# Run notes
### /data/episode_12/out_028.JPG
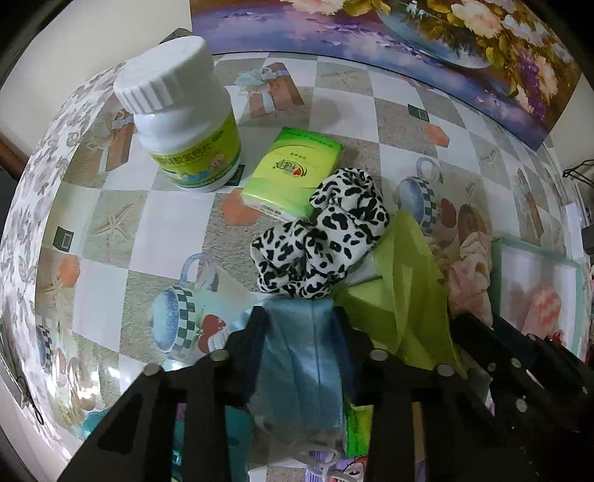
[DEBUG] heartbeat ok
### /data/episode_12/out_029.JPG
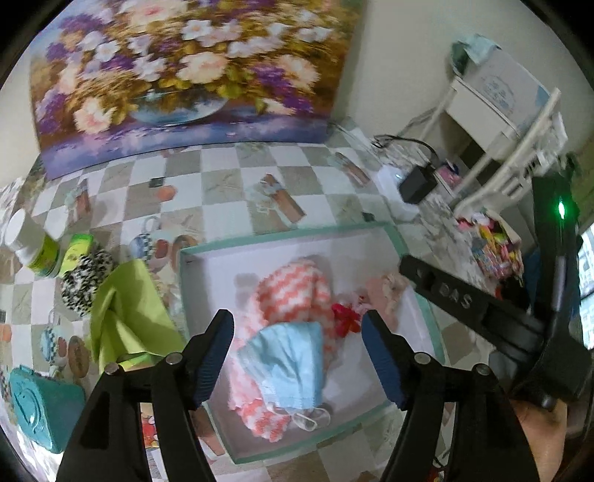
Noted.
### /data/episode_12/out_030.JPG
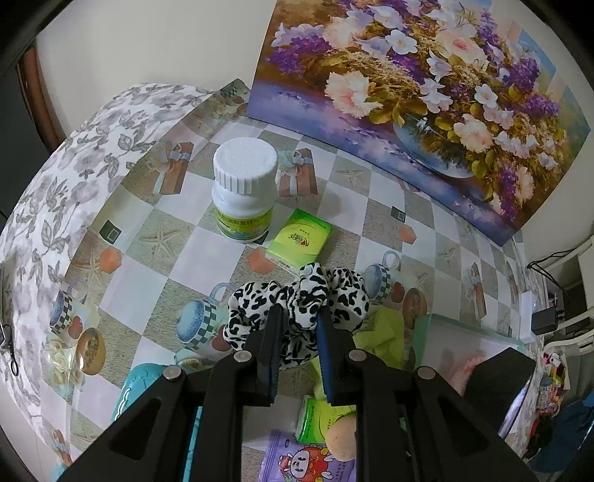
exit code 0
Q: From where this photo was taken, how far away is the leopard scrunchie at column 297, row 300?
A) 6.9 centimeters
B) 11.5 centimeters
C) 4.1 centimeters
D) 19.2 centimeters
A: B) 11.5 centimeters
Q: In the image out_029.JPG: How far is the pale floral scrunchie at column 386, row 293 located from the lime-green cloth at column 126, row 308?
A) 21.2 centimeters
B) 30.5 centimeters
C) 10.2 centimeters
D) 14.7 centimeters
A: B) 30.5 centimeters
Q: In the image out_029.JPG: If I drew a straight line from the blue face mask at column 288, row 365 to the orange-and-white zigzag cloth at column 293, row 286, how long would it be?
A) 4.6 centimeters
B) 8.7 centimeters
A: B) 8.7 centimeters
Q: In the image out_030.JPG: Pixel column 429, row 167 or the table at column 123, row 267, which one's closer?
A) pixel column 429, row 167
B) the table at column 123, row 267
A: B) the table at column 123, row 267
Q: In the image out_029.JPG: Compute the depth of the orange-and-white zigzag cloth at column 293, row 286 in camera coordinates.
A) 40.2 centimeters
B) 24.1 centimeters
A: B) 24.1 centimeters
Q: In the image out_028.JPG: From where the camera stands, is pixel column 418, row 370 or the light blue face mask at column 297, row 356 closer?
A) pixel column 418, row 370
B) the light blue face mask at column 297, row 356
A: A) pixel column 418, row 370
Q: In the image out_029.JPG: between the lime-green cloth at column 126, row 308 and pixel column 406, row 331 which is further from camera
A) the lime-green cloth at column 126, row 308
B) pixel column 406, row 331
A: B) pixel column 406, row 331
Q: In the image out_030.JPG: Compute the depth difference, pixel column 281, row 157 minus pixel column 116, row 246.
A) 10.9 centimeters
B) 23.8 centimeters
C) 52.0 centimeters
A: A) 10.9 centimeters
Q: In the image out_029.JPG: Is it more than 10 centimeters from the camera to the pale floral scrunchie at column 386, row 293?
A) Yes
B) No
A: A) Yes
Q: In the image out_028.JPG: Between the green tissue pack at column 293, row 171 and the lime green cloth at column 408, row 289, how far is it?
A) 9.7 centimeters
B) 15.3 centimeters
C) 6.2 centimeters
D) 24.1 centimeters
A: A) 9.7 centimeters
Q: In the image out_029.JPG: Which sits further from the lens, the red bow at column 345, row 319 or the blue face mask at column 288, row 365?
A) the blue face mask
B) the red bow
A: B) the red bow
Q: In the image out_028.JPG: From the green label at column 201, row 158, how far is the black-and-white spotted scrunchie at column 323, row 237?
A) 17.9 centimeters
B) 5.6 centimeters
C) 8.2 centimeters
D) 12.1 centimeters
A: C) 8.2 centimeters
